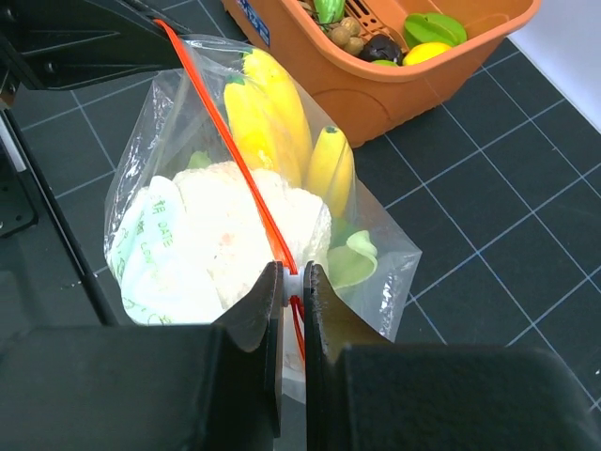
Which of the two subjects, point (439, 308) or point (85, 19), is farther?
point (439, 308)

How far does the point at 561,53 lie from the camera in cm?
55.8

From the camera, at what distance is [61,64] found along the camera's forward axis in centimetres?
19.3

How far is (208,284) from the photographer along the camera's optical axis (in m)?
0.156

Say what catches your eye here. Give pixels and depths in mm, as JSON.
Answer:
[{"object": "white zipper slider", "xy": [293, 282], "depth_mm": 137}, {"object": "white cauliflower", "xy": [235, 235], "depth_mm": 163}]

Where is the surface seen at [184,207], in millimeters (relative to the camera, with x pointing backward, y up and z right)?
(-169, 8, -54)

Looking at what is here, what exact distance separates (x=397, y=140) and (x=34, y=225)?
45.1cm

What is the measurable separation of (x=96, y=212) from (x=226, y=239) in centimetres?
32.6

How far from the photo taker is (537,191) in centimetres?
49.9

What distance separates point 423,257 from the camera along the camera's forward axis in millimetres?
446

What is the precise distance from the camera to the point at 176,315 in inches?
6.19

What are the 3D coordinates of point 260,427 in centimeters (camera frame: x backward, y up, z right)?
(-6.4, -3.5, -0.7)

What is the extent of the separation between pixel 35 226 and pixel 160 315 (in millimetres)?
339

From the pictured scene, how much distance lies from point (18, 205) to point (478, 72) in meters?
0.639

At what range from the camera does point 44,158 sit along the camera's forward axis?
16.95 inches

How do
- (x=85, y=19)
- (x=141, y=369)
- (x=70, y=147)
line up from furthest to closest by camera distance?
(x=70, y=147) → (x=85, y=19) → (x=141, y=369)

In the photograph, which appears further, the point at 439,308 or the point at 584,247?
the point at 584,247

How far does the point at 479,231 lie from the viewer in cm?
46.7
